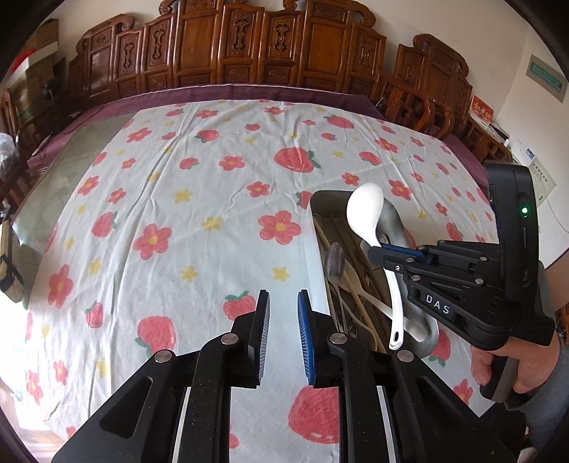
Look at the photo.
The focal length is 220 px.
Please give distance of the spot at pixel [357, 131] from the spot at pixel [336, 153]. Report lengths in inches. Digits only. 6.3
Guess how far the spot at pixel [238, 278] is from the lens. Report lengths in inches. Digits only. 9.5
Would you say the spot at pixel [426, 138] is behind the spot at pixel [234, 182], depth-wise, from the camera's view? Yep
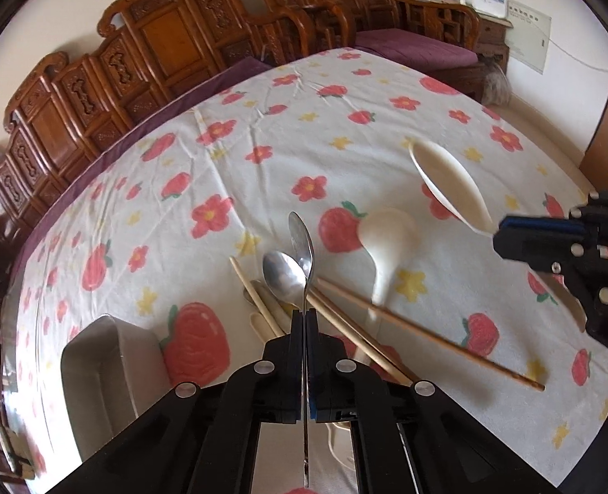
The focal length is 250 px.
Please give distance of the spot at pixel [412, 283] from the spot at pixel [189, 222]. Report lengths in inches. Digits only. 9.2
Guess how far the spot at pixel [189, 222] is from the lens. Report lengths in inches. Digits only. 10.3
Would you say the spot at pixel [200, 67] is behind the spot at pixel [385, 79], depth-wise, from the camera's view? Yep
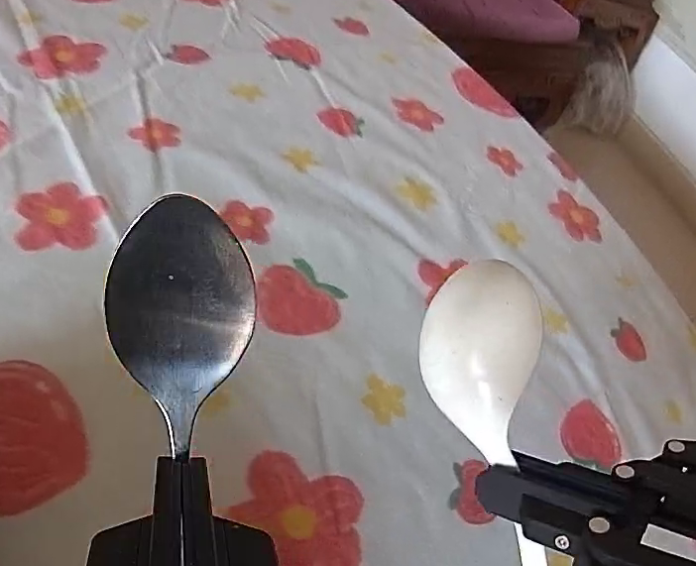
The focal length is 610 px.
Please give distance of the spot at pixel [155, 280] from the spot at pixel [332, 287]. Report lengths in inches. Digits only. 8.9
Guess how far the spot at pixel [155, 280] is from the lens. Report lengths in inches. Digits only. 5.0
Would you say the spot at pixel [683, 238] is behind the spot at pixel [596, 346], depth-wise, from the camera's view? Yep
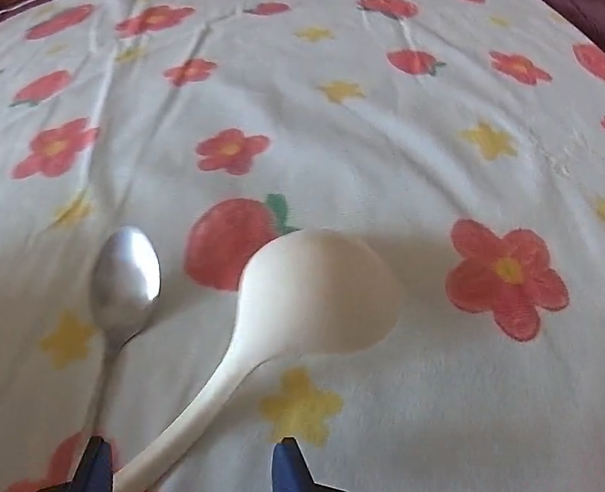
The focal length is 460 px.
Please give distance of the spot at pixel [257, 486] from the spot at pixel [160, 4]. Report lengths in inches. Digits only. 16.3
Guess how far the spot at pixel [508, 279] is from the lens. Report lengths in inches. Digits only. 6.7
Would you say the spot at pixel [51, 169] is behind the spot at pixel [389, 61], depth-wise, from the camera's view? Nope
